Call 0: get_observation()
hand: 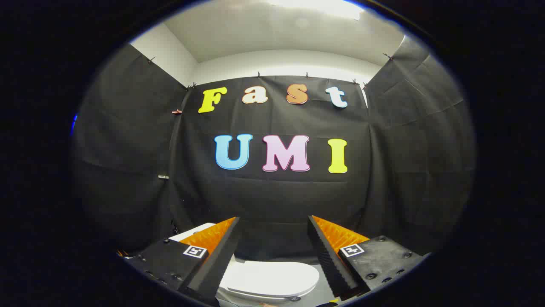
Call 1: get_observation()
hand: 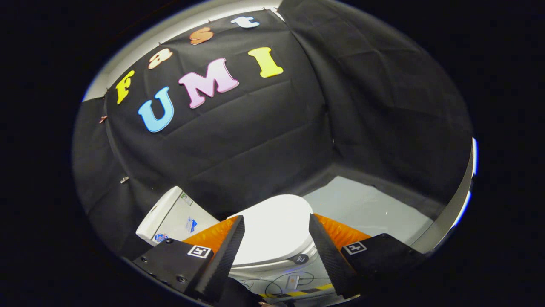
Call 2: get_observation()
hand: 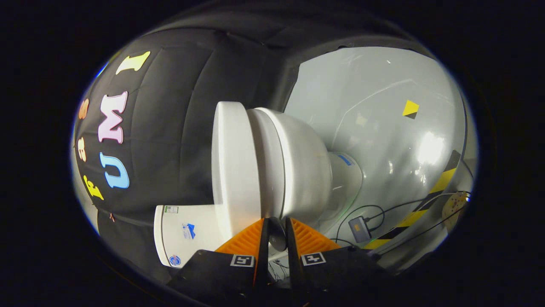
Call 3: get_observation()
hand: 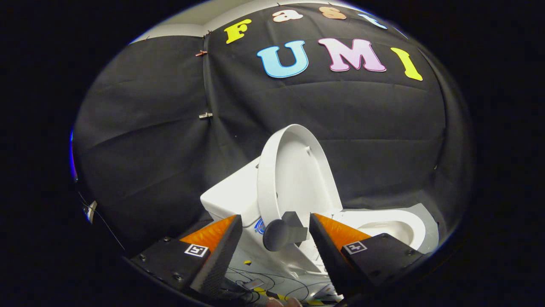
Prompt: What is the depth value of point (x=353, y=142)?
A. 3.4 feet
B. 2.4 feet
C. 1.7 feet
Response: B

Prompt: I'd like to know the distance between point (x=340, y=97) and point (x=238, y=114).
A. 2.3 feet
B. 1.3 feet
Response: A

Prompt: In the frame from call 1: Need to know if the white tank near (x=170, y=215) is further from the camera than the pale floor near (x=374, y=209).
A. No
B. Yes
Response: A

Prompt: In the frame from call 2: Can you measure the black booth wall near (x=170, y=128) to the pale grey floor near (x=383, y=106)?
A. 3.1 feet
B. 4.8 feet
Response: A

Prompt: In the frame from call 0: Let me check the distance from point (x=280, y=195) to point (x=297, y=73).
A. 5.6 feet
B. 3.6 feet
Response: A

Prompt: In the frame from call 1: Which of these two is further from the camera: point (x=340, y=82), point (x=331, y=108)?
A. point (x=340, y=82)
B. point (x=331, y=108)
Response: B

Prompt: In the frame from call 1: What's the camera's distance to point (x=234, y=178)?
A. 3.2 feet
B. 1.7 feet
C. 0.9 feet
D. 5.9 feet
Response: A

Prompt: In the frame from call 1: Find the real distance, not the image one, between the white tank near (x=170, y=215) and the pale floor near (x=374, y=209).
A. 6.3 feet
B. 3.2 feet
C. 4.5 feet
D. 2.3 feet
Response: B

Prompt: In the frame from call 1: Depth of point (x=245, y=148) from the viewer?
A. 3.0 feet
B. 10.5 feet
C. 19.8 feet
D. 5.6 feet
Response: A

